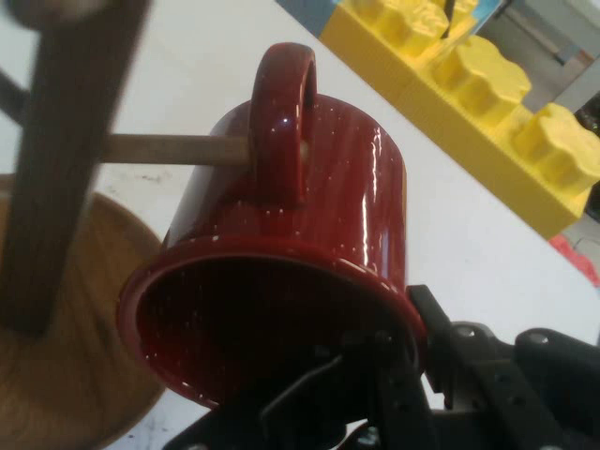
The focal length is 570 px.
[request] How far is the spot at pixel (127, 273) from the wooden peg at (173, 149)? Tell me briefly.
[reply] roughly 15 cm
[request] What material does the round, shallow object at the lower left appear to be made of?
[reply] Wood
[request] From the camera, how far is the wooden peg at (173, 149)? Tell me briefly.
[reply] It's roughly 17 cm from the lens.
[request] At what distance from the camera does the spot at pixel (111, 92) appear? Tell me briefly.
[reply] 15 cm.
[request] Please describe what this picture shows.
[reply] A robotic gripper is positioned at the rim of a glossy mug near a wooden rack, with a brown round object and a large yellow toy block on a white surface.
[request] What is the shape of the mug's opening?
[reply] The opening of the mug is round.
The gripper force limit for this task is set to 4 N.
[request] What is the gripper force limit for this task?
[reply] The gripper force limit is 4 N.
